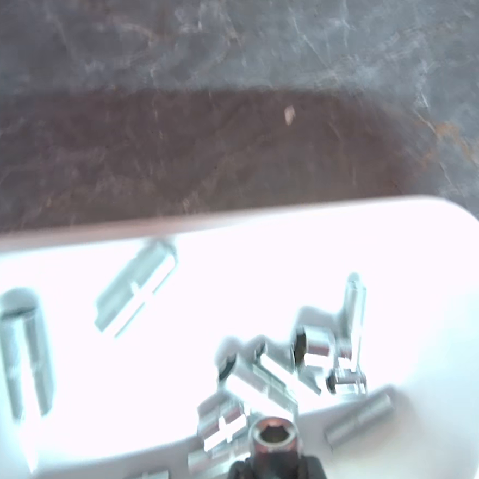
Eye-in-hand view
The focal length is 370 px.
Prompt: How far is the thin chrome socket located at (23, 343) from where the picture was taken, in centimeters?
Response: ~16.4 centimeters

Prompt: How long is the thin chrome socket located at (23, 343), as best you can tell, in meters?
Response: ~0.046 meters

